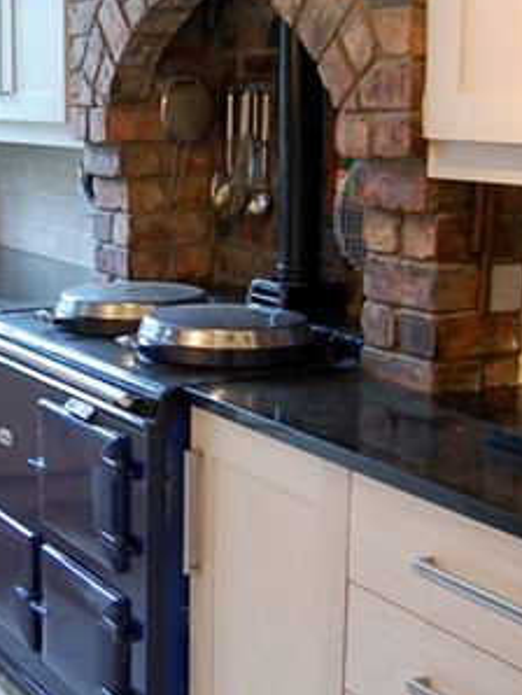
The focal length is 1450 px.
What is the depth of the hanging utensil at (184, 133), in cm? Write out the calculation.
Endpoints: (169, 82), (178, 199)
Actual size ≈ 27.1 cm
Size in pixels = √((178 - 169)² + (199 - 82)²) = 117 px
Distance = focal length × actual size / size in pixels = 1450 × 27.1 / 117 = 335.9 cm
